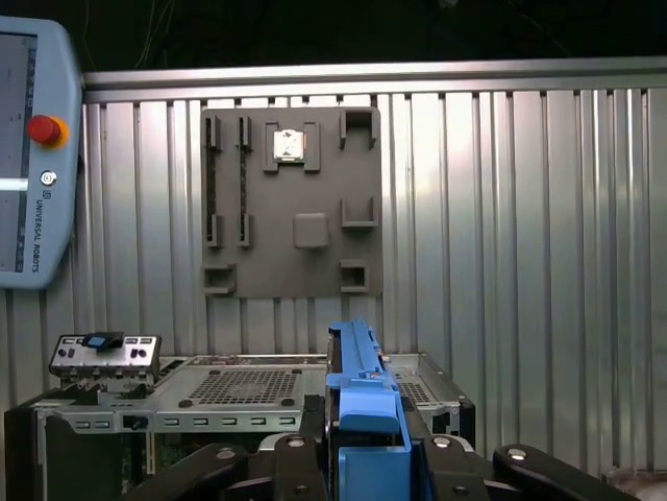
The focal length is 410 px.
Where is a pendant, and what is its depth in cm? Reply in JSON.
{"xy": [32, 157], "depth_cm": 44.5}
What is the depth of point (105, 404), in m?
0.332
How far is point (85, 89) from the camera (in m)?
0.481
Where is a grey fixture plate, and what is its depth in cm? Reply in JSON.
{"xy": [292, 198], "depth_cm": 47.2}
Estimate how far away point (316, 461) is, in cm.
9.9
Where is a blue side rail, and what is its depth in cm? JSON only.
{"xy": [362, 386], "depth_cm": 13.1}
